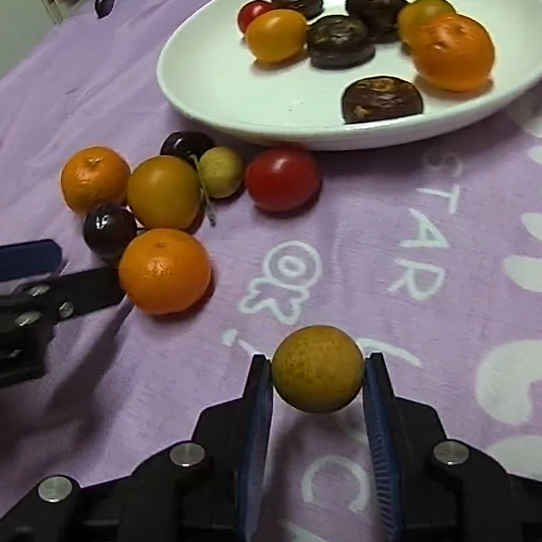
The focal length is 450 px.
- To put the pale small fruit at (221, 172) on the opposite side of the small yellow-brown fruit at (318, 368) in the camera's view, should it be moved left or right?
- Right
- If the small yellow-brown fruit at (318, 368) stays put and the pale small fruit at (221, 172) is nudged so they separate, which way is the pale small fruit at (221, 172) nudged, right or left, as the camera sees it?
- Left
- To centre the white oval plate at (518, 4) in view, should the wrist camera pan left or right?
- Right
